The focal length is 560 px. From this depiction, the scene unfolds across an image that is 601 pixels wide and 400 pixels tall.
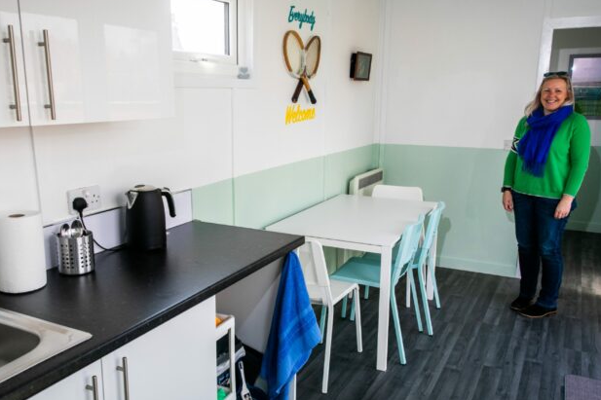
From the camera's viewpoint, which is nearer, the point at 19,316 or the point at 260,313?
the point at 19,316

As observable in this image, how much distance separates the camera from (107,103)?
1.67m

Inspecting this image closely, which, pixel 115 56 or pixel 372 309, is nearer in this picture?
pixel 115 56

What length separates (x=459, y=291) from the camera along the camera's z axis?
13.7ft

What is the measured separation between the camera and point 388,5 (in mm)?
4632

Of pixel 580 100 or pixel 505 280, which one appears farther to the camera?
pixel 580 100

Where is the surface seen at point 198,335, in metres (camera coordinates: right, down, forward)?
(-0.32, 0.42, 1.71)

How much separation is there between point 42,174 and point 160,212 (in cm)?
43

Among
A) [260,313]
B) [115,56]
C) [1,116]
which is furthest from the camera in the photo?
[260,313]

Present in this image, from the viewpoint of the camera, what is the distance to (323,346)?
127 inches

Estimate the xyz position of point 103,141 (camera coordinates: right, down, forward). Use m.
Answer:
(-0.73, -0.22, 2.03)

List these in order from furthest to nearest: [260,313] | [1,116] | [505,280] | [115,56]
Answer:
[505,280] > [260,313] > [115,56] > [1,116]

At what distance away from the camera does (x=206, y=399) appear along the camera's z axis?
178 cm

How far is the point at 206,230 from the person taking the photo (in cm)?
237

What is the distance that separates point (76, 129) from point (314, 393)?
166 cm

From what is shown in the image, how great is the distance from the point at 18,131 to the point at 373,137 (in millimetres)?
3503

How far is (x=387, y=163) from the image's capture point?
4893 mm

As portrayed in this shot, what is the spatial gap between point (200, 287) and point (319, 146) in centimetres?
227

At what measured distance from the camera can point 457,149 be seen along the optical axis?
460 centimetres

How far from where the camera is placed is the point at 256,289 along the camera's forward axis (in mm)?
2279

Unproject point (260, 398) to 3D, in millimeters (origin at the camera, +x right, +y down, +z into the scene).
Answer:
(-175, 865, 2397)

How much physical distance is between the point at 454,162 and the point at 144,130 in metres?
3.04

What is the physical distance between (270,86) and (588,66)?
4000mm
